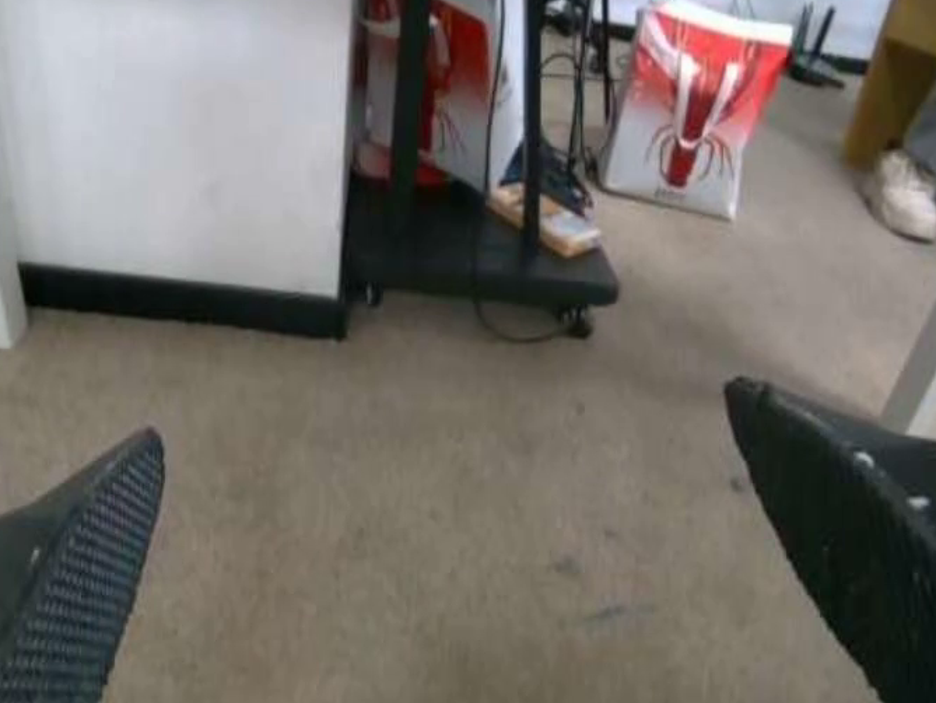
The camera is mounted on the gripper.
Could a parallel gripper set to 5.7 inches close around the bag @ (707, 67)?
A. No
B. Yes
A
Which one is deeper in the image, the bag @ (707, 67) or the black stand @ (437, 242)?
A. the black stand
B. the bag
B
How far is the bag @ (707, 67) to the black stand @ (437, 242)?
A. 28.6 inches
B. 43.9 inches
A
